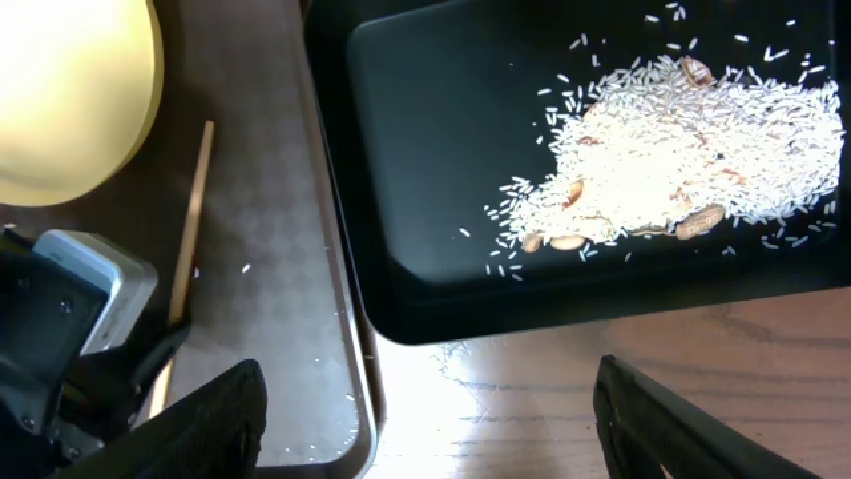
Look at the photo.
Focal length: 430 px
The approach-axis offset between the TCP and the black tray located at column 432, row 68 is 185 mm.
Measured sideways from the fingers, the position of the black tray located at column 432, row 68 is 5 mm to the right.
On the wrist cam picture, the black tray located at column 432, row 68 is away from where the fingers aim, vertically, by 57 mm up.
